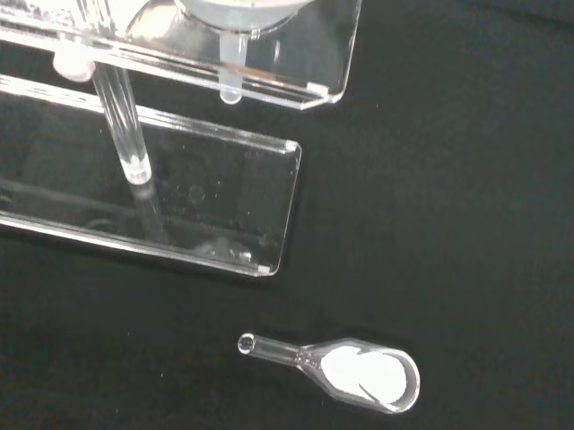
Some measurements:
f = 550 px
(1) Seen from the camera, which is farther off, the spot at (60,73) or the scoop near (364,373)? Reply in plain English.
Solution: As for the spot at (60,73) and the scoop near (364,373), the farther away is the scoop near (364,373).
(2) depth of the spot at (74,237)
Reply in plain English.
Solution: The spot at (74,237) appears at a camera distance of 33.5 centimeters.
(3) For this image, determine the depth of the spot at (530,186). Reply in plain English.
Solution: Seen from the camera, the spot at (530,186) lies at a depth of 39.2 centimeters.
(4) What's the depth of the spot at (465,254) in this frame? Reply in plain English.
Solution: Along the camera's viewing axis, the spot at (465,254) is 36.6 centimeters out.
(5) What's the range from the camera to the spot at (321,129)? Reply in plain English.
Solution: The distance between the lens and the spot at (321,129) is 38.7 centimeters.
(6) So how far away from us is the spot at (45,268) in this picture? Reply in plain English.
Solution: From where the picture was taken, the spot at (45,268) is about 32.7 centimeters away.
